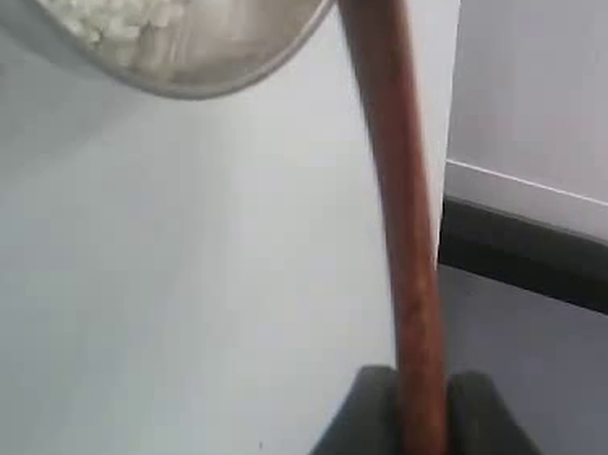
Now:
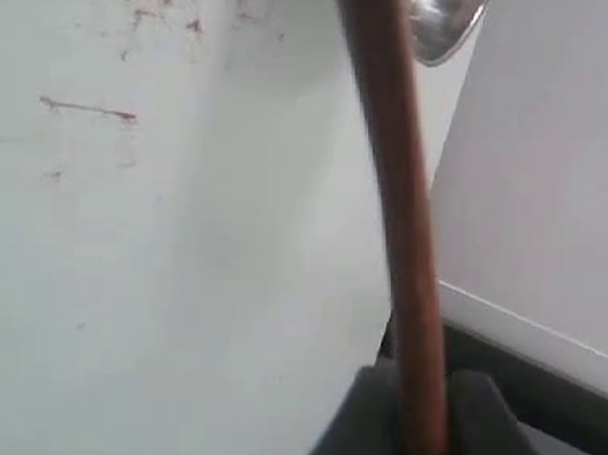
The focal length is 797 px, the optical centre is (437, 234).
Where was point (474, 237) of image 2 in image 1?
[521, 129]
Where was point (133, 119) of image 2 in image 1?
out of view
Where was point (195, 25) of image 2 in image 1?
out of view
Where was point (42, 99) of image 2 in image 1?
out of view
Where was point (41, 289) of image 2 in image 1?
out of view
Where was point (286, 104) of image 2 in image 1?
[51, 147]
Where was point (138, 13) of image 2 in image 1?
out of view
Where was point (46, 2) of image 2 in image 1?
out of view
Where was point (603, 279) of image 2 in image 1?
out of view
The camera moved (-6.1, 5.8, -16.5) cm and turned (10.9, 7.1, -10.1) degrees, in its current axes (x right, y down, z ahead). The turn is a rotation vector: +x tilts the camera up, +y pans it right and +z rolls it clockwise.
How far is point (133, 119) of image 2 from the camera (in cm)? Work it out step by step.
Match in image 1: out of view, so can't triangulate
Estimated depth ≈ 27.4 cm
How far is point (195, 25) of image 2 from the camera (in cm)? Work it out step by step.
Match in image 1: out of view, so can't triangulate
Estimated depth ≈ 28.8 cm
